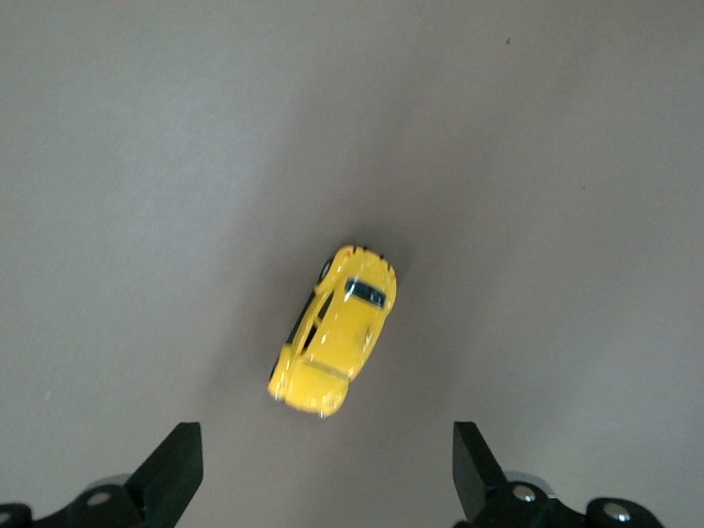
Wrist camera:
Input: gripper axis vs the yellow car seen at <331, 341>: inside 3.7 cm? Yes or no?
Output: Yes
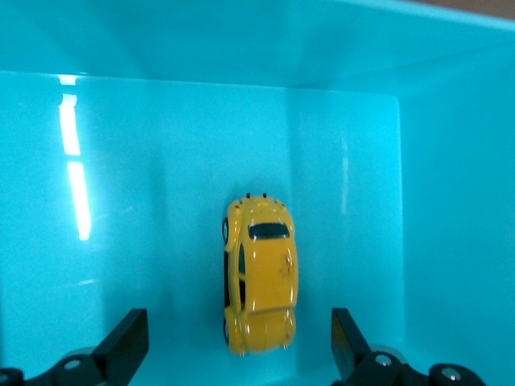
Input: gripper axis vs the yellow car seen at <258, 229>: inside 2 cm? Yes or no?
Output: No
